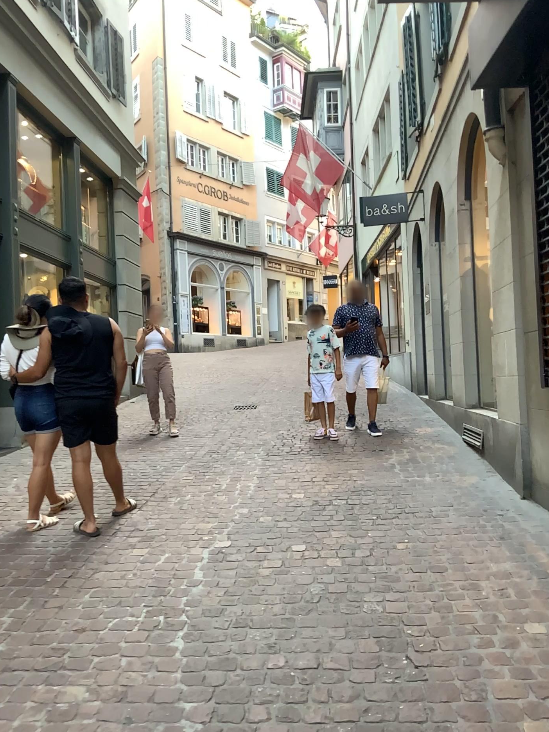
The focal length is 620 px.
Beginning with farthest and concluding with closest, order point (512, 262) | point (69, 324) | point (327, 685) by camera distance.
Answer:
point (512, 262) → point (69, 324) → point (327, 685)

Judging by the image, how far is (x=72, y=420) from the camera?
13.2 ft

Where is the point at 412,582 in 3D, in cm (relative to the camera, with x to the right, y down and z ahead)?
(66, 103, 299)

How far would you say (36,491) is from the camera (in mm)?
4244

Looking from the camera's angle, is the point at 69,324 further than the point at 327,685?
Yes

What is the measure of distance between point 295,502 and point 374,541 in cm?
92

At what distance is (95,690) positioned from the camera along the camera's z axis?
2.26 meters

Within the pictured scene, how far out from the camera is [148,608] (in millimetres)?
2872

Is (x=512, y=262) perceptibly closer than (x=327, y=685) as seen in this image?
No

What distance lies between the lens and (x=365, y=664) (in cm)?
233

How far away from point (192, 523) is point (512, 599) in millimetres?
2040

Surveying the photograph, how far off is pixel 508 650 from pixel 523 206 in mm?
2850

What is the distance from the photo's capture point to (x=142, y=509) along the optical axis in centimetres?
440

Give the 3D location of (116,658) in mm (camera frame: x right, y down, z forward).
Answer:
(-618, 1141, 2457)

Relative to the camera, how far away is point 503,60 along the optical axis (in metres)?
3.70

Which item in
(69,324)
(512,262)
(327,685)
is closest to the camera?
(327,685)

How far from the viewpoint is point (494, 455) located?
4.76m

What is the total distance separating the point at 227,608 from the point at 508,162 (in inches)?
131

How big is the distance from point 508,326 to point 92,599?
10.4 ft

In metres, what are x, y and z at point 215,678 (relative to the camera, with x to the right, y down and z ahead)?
(-0.21, 1.14, 2.29)

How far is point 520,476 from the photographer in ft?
14.1

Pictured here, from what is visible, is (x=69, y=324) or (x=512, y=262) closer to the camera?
(x=69, y=324)

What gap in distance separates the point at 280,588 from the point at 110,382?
5.92 feet
